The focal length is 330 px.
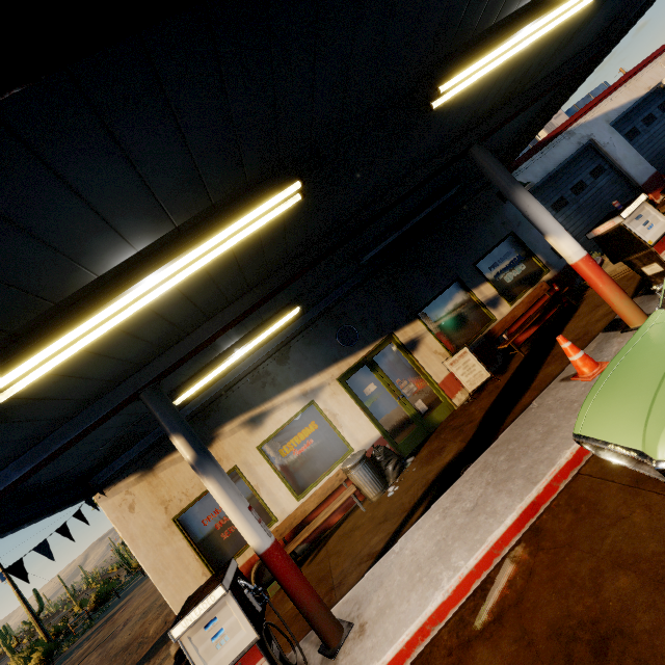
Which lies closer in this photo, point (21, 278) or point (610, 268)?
point (21, 278)

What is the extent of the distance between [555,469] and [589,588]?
4.18 ft

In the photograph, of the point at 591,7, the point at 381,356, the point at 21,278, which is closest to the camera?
the point at 21,278

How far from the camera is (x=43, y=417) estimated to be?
3514 mm

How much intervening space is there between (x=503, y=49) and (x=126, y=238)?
4020mm

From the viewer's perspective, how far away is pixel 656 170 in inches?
467

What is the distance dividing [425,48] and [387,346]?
6548 millimetres

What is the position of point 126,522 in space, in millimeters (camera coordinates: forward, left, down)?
(7234, 4488, 4126)

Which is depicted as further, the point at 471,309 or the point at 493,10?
the point at 471,309

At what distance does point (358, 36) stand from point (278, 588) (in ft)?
28.3

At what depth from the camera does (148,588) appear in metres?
20.0

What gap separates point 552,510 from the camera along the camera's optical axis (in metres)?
3.66

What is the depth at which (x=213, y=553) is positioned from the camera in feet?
24.0

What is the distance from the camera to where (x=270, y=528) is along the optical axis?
7488mm

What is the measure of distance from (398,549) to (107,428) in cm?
476

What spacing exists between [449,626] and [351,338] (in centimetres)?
596

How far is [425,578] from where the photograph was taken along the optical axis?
3857 millimetres

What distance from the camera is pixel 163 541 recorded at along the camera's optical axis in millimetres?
7227

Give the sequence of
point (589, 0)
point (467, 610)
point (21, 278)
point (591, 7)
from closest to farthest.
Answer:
1. point (21, 278)
2. point (467, 610)
3. point (589, 0)
4. point (591, 7)

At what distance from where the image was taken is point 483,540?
3.71 m

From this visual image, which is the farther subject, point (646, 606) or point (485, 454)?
point (485, 454)

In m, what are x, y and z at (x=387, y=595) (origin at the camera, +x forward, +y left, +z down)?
(4.07, -0.67, 3.22)

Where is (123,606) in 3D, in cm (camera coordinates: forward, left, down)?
(2192, 1380, 1805)
